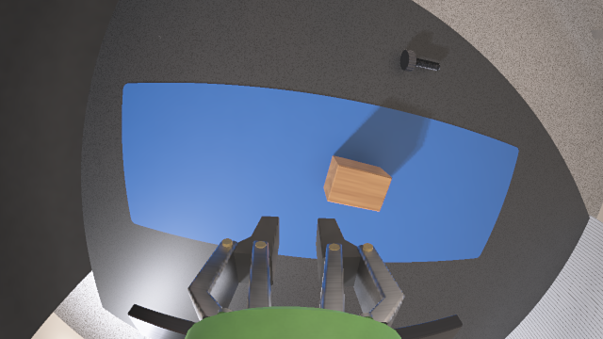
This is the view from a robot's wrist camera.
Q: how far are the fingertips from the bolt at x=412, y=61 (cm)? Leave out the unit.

20.1

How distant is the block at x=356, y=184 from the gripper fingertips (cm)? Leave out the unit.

10.9

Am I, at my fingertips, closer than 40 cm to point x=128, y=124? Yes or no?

Yes

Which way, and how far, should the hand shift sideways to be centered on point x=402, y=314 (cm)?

19.2 to the right

